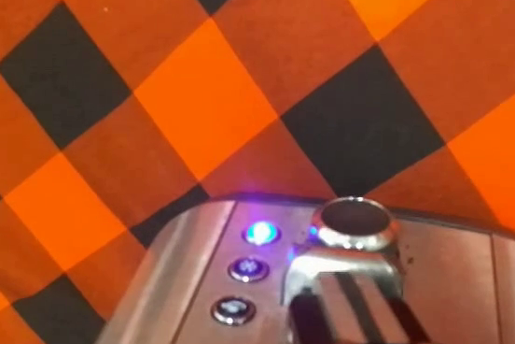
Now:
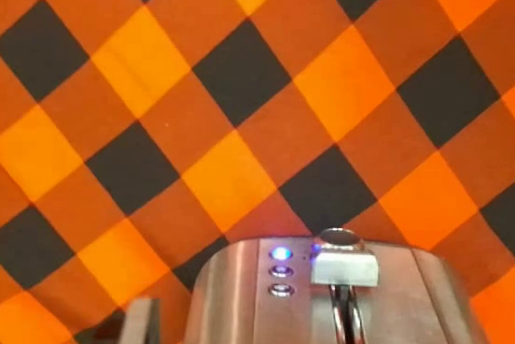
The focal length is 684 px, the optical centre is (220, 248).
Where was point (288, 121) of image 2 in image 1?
[294, 8]
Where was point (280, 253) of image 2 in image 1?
[259, 232]
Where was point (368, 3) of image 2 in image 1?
out of view
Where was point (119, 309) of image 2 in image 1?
[66, 276]
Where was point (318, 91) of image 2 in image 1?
out of view
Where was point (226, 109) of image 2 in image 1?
out of view
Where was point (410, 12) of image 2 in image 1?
out of view
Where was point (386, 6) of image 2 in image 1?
out of view
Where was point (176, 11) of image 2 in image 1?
out of view
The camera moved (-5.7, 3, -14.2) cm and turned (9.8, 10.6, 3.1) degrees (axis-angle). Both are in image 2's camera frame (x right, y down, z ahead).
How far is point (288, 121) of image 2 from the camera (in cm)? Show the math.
Same point in image 1: (294, 8)
Lens distortion: small
Without the rotation = (294, 8) rotated by (-9.8, -10.6, -3.1) degrees = (157, 133)
Parallax in x = 157 − 288 = -131 px
Pixels from centre = 157 − 220 = -63 px
Depth = (focal length × move right − pixels from centre × move ahead) / parallax = (684 × (-5.7) − (-63) × (-14.2)) / (-131) = (-3898.8 − 894.6) / (-131) = -4793.4 / (-131) = 36.6 cm
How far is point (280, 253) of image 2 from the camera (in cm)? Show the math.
Same point in image 1: (259, 232)
Lens distortion: small
Without the rotation = (259, 232) rotated by (-9.8, -10.6, -3.1) degrees = (134, 352)
Parallax in x = 134 − 280 = -146 px
Pixels from centre = 134 − 220 = -86 px
Depth = (focal length × move right − pixels from centre × move ahead) / parallax = (684 × (-5.7) − (-86) × (-14.2)) / (-146) = (-3898.8 − 1221.2) / (-146) = -5120 / (-146) = 35.1 cm
